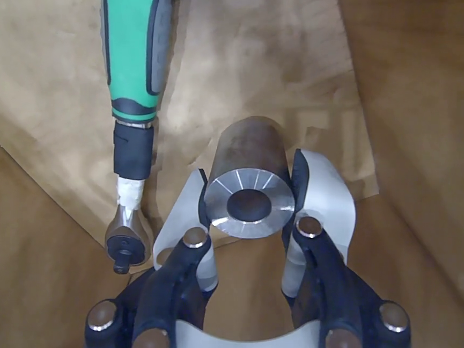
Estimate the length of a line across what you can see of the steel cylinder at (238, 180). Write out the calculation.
Real size ~ 3.5 cm
Opposite edges: (206, 186), (288, 171)
Size in the image = sqrt((288 - 206)**2 + (186 - 171)**2) = 83 px
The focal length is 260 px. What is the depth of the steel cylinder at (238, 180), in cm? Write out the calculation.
Depth = focal length * real size / size in the image = 260 * 3.5 / 83 = 11.0 cm
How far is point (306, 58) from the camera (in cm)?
13.9
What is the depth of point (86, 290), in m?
0.186
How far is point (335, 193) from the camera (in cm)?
9.9
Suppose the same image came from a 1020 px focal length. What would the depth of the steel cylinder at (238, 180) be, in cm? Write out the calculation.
Depth = focal length * real size / size in the image = 1020 * 3.5 / 83 = 43.0 cm
